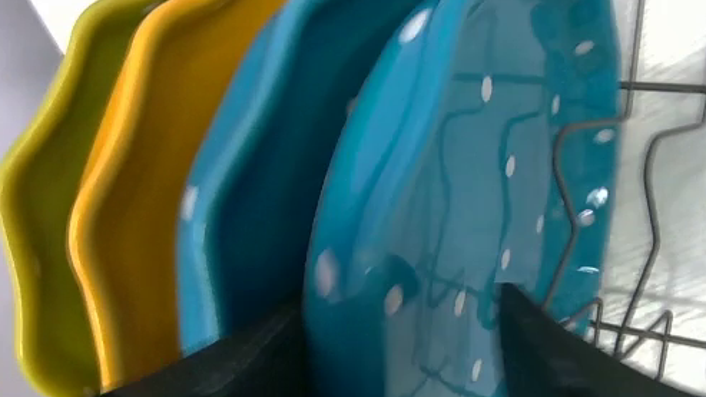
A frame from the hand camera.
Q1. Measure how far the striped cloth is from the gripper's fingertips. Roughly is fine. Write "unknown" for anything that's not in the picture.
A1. unknown

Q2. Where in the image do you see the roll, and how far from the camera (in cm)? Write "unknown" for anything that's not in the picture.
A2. unknown

Q3. Locate an orange-yellow plate with one point. Write "unknown" for anything that's not in the picture.
A3. (152, 192)

Q4. Left/right offset of the yellow-green plate seen at (45, 207) with respect to the end effector? Roughly is fine. Write "unknown" for anything that's not in the picture.
A4. 9 cm left.

